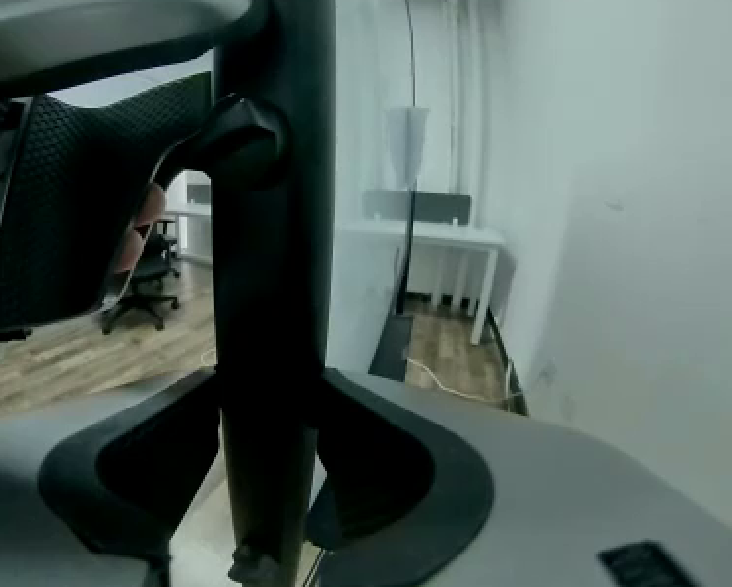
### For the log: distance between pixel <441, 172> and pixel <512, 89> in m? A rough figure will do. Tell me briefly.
Straight line: 0.9 m.

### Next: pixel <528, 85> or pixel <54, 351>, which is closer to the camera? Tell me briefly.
Pixel <54, 351> is in front.

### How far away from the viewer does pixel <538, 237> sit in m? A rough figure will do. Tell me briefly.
1.7 m.

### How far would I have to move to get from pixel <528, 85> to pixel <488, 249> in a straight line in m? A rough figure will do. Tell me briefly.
roughly 1.1 m

